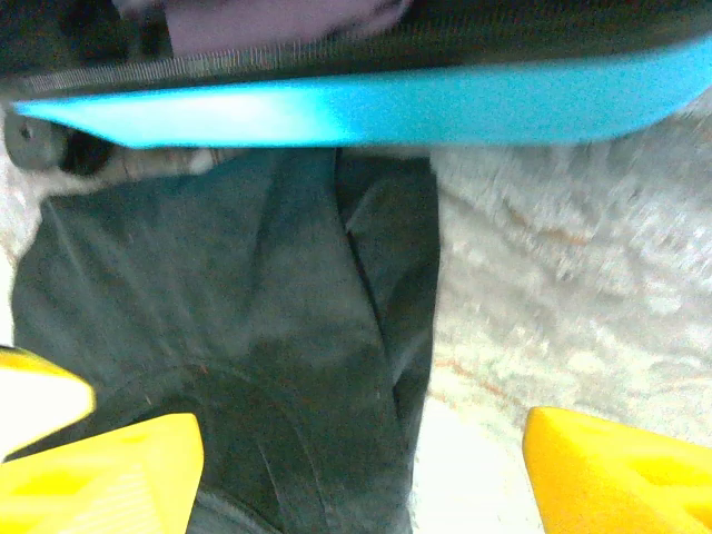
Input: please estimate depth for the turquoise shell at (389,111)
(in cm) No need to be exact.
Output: 16 centimeters.
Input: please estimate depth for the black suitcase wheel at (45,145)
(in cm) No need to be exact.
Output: 29 centimeters.
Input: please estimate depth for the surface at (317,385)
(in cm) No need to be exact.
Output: 20 centimeters.
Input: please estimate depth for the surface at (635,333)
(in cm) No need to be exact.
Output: 17 centimeters.
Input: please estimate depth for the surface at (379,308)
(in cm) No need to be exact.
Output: 21 centimeters.
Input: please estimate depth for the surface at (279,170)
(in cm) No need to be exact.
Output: 23 centimeters.
